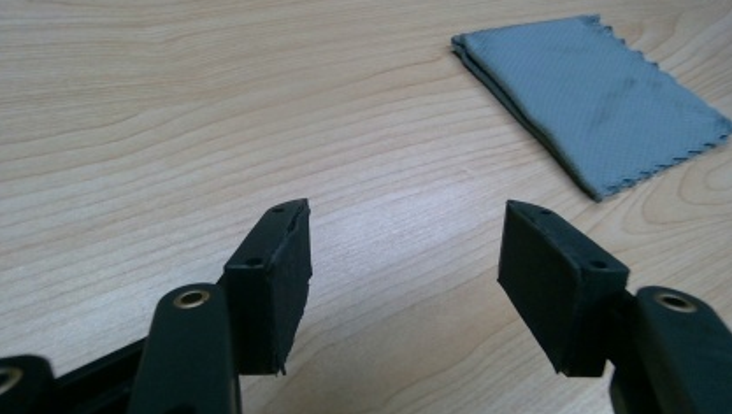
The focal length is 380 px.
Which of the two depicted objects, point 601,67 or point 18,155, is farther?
point 601,67

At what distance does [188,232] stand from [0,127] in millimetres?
87

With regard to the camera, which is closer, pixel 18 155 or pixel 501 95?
pixel 18 155

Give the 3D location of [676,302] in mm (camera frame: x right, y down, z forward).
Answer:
(53, 16, 64)

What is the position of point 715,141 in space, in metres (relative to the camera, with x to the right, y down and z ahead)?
(0.189, -0.036, 0.203)

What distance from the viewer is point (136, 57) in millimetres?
179

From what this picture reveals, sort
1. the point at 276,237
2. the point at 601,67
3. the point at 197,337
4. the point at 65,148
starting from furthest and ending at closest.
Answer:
the point at 601,67 > the point at 65,148 > the point at 276,237 > the point at 197,337

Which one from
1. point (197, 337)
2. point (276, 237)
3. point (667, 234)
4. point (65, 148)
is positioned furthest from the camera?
point (667, 234)

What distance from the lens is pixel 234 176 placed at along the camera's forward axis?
149mm

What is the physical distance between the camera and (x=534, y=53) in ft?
0.74

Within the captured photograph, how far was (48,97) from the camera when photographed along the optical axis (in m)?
0.16

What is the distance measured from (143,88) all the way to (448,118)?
0.14 m

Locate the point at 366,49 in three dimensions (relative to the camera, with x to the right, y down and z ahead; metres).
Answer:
(0.000, -0.087, 0.210)

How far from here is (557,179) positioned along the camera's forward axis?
17.5 centimetres

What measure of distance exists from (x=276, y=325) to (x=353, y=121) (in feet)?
0.40

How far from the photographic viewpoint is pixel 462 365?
12.1 cm

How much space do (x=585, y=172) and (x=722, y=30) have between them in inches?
9.84

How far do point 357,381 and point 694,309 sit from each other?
0.278ft

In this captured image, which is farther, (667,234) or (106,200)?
(667,234)

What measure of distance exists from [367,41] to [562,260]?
7.08 inches

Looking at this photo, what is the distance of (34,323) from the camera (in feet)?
0.36

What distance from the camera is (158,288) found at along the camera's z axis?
12.0 cm

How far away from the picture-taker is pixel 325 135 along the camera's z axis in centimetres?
16.8
